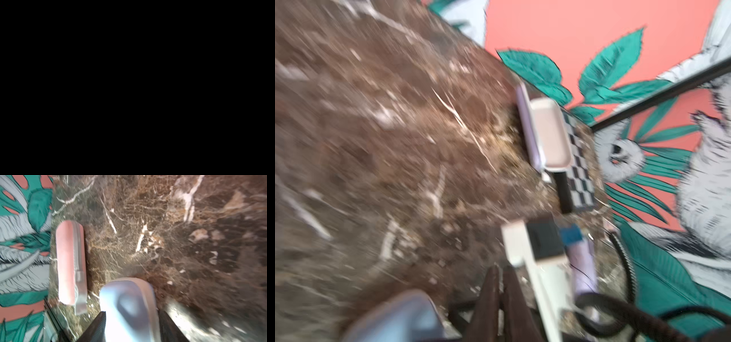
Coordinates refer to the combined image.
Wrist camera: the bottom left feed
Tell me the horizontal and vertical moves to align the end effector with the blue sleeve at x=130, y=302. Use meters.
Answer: Left: 0.003 metres, up: 0.006 metres
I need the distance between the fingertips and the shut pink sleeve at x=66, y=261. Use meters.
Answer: 0.179 metres
